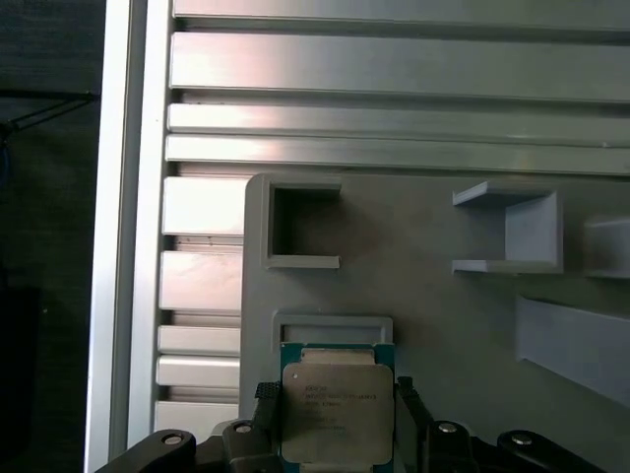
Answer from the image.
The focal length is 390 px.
### If I'm looking through this camera, how far away is the grey plastic fixture @ column 432, row 305?
(1) 34.4cm (2) 11.7cm (3) 20.0cm
3

### Please determine how far apart the grey plastic fixture @ column 432, row 305 and the cpu @ column 338, row 418 are.
(1) 17.0cm (2) 8.3cm (3) 4.1cm (4) 34.7cm
2

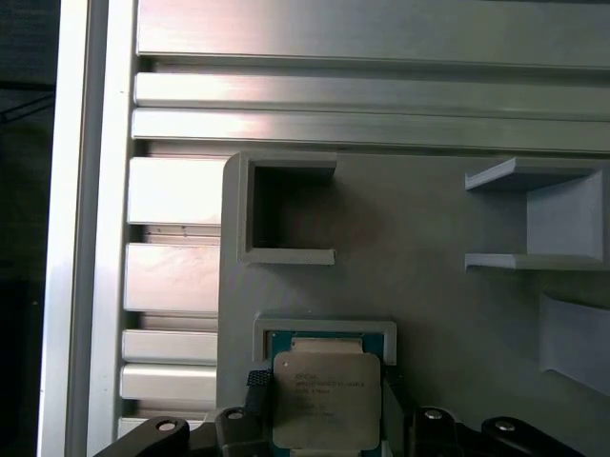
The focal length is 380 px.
### If I'm looking through this camera, how far away is the cpu @ column 323, row 408?
(1) 21.9cm (2) 9.4cm (3) 14.3cm (4) 6.1cm
3

### Please determine how far apart the cpu @ column 323, row 408 and point column 100, row 199 are.
(1) 13.5cm (2) 36.7cm (3) 8.2cm (4) 22.3cm
1

